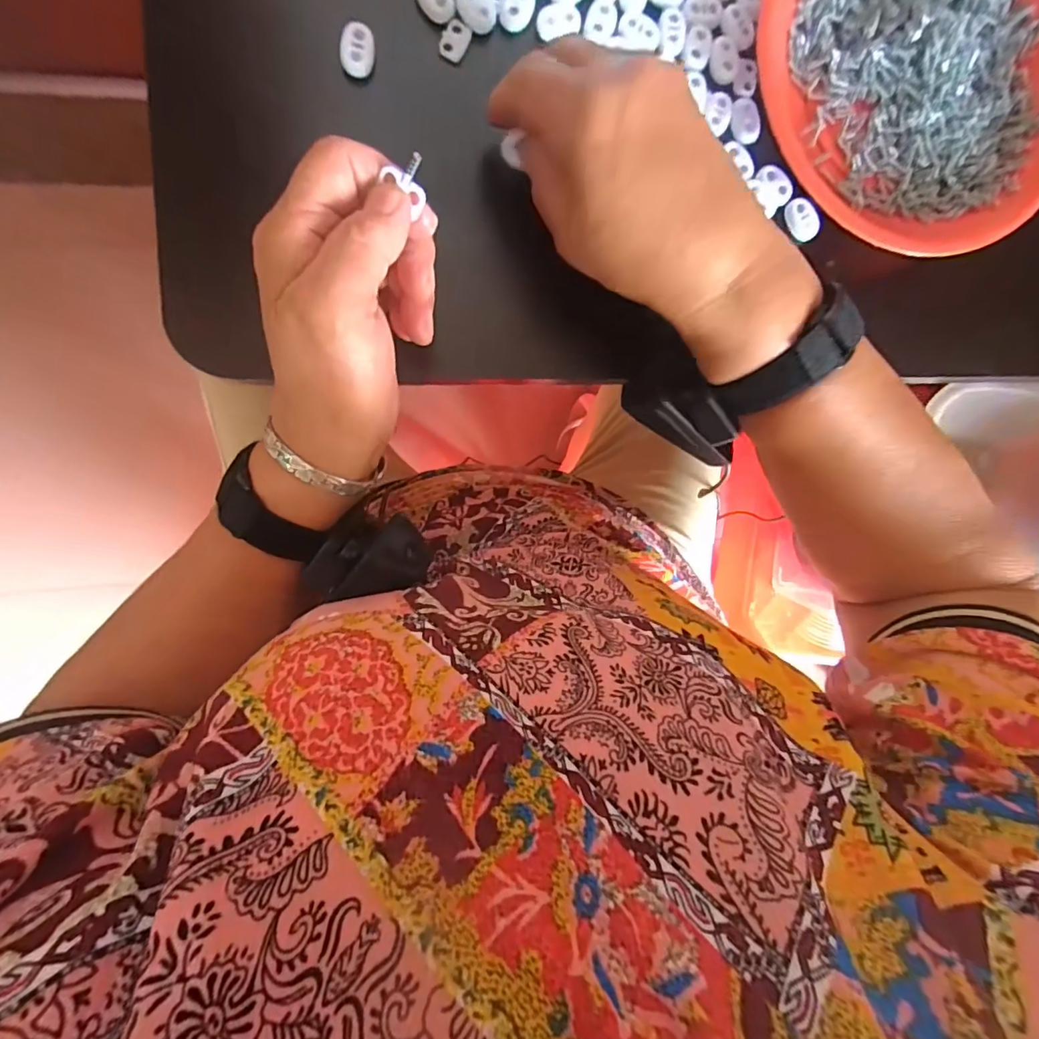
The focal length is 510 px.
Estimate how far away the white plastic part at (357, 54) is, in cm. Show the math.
Opposite edges: (357, 21), (357, 80)
Actual size ≈ 2.9 cm
Size in pixels = 80 − 21 = 59 px
Distance from the camera = focal length × actual size / size in pixels = 510 × 2.9 / 59 = 25.1 cm
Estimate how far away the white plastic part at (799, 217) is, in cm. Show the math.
Opposite edges: (792, 199), (811, 240)
Actual size ≈ 2.5 cm
Size in pixels = √((811 − 792)² + (240 − 199)²) = 45 px
Distance from the camera = focal length × actual size / size in pixels = 510 × 2.5 / 45 = 28.3 cm
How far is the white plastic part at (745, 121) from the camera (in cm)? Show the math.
Opposite edges: (748, 98), (743, 145)
Actual size ≈ 2.6 cm
Size in pixels = √((748 − 743)² + (145 − 98)²) = 47 px
Distance from the camera = focal length × actual size / size in pixels = 510 × 2.6 / 47 = 28.2 cm
